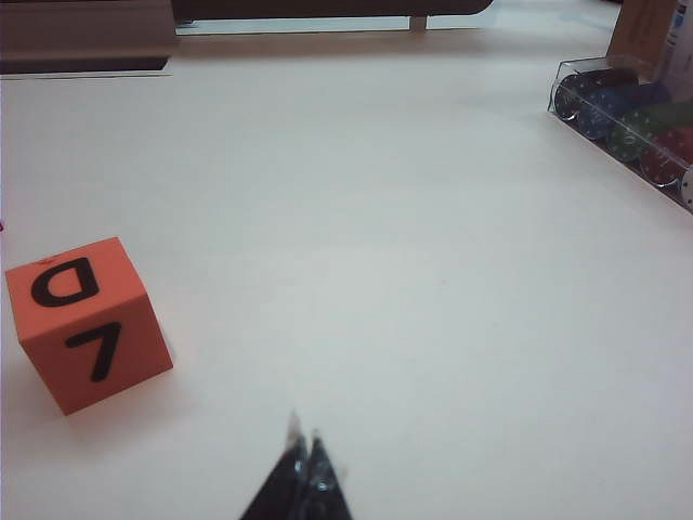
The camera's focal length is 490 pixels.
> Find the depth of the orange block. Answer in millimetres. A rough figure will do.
Depth: 206mm.
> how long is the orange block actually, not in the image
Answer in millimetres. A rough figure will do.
I make the orange block about 70mm.
